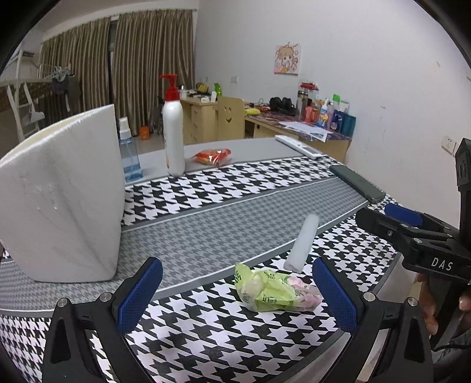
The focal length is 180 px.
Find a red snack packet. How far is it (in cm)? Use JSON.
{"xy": [210, 156], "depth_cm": 38.1}
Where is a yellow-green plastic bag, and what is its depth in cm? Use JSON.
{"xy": [264, 290], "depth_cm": 13.5}
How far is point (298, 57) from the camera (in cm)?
104.3
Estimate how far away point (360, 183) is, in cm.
36.8
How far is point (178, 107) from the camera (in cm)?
27.3
